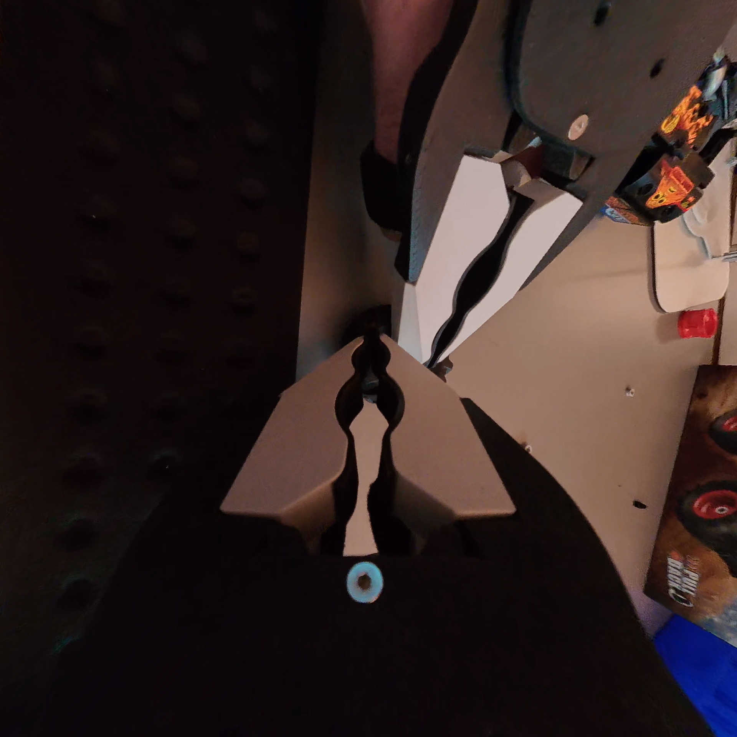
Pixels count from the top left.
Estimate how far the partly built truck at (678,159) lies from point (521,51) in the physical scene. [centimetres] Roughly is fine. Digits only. 21
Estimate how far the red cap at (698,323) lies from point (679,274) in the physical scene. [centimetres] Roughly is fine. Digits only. 5
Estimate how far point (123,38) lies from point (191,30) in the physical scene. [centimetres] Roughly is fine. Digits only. 2
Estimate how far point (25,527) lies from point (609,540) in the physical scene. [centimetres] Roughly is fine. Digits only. 41
